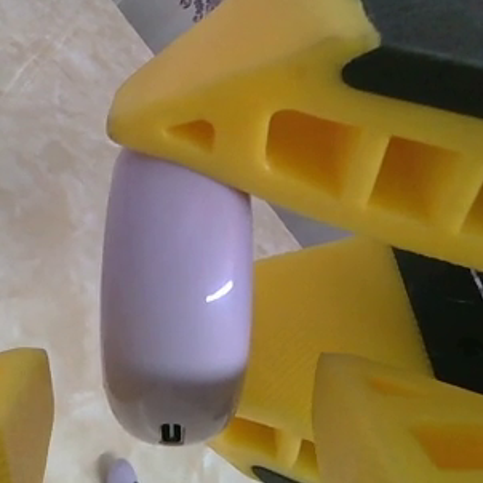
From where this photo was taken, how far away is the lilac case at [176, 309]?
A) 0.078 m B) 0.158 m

A)

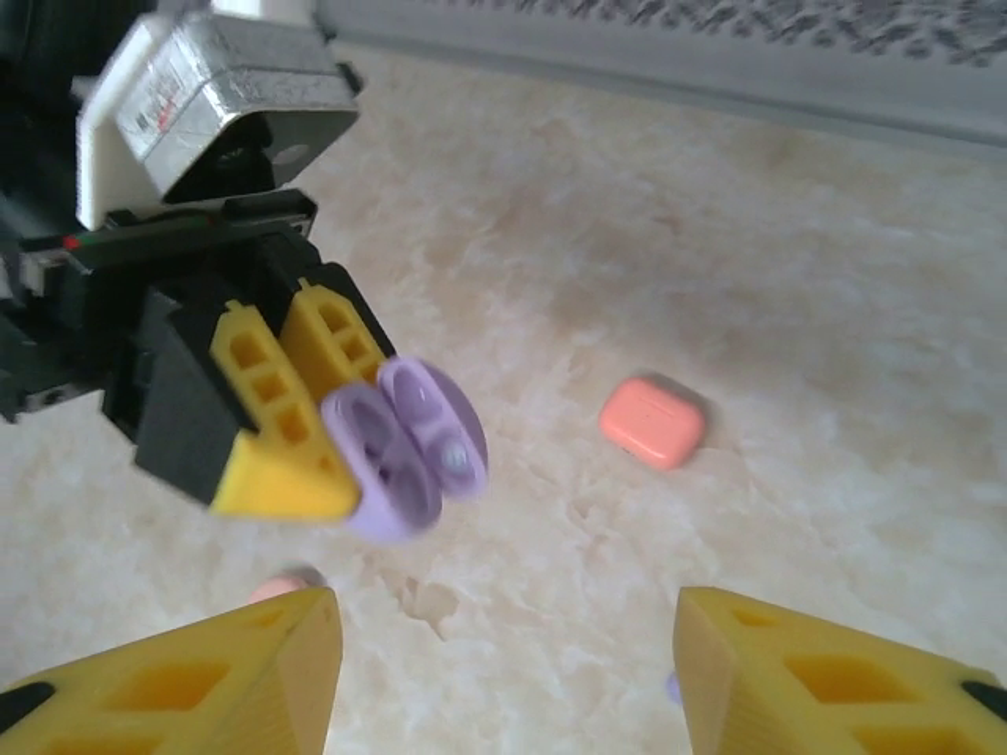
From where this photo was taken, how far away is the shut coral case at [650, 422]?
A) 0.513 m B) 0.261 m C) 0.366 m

C)

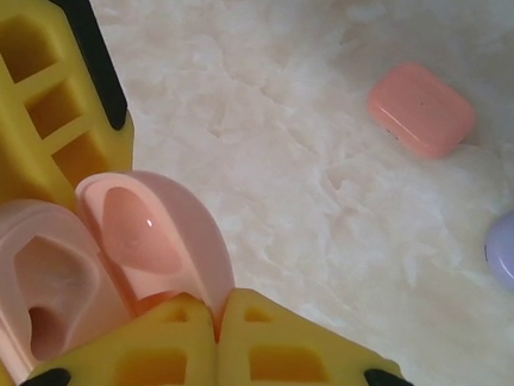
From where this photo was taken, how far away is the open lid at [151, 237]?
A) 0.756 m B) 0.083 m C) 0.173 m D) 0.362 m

B)

